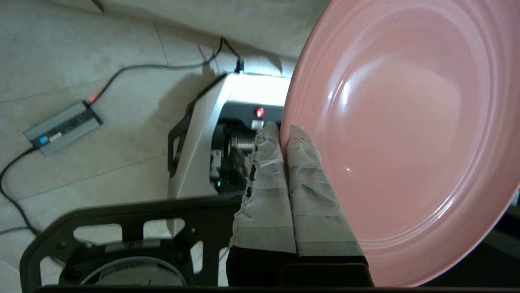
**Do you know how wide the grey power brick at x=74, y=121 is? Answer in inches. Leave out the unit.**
4.0

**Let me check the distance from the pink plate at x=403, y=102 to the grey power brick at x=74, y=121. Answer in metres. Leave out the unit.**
1.020

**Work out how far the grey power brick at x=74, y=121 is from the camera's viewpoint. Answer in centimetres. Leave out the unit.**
88.8

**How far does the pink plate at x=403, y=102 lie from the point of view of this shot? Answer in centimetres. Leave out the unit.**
17.2

